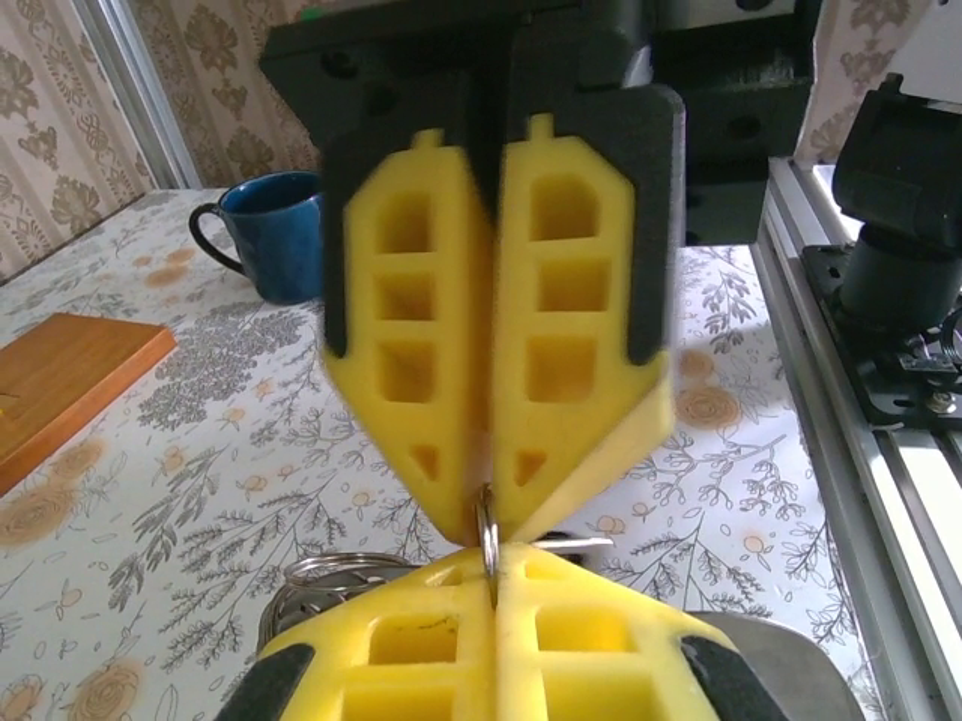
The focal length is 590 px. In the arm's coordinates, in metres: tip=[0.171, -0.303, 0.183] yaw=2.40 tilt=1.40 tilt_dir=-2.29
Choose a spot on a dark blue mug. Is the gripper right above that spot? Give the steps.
Dark blue mug: pixel (268, 214)
Spot straight below the gripper: (497, 575)
Error right in the image: about -0.173 m
Error up in the image: about 0.359 m
Image right, in the arm's axes = (cos(yaw), sin(yaw)) = (cos(2.40), sin(2.40)) = (-0.737, 0.675)
Image up, in the arm's axes = (-sin(yaw), cos(yaw)) = (-0.675, -0.737)
Move = error right * image right + error up * image up = -0.173 * (-0.737, 0.675) + 0.359 * (-0.675, -0.737) = (-0.115, -0.381) m
Target = tip + move = (0.171, -0.303) + (-0.115, -0.381) = (0.056, -0.684) m
Distance to move = sqrt((-0.115)^2 + (-0.381)^2) = 0.398 m
Lined up (within 0.02 m)? 0.398 >= 0.02, so no
